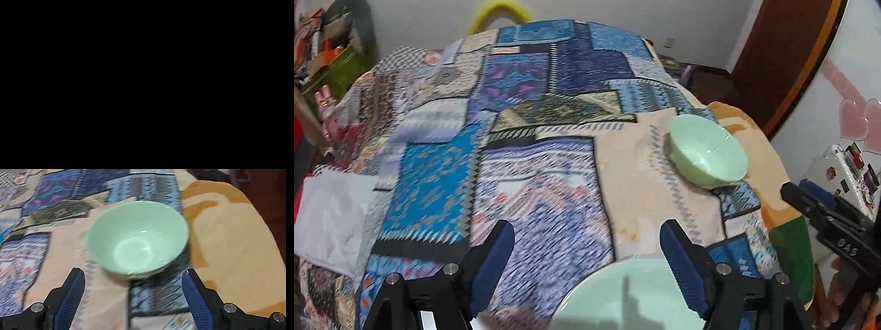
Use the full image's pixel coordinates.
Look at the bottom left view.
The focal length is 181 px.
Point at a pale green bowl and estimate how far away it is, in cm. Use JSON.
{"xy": [138, 239], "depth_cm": 29.2}
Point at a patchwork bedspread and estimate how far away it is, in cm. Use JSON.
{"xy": [107, 171], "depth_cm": 52.0}
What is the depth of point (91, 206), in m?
0.435
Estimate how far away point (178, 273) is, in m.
0.225
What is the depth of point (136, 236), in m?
0.294
